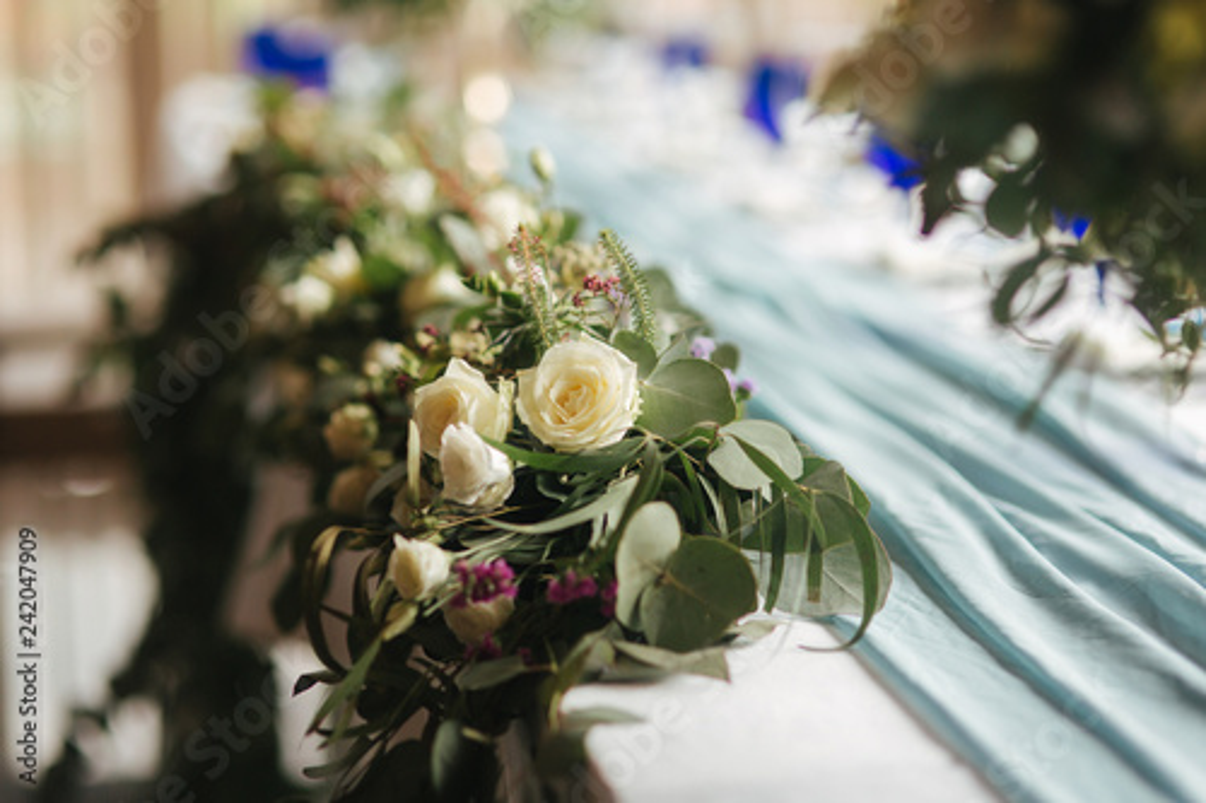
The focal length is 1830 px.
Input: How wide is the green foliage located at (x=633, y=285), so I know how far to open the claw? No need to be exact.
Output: 1 centimeter.
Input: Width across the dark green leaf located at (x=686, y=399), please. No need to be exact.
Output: 4 centimeters.
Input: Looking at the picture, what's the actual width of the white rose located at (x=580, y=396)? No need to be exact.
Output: 5 centimeters.
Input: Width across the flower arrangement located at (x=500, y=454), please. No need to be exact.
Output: 32 centimeters.
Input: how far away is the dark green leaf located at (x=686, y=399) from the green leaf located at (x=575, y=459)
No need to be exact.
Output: 6 centimeters.
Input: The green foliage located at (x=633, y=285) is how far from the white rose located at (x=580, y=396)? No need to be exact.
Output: 8 centimeters.
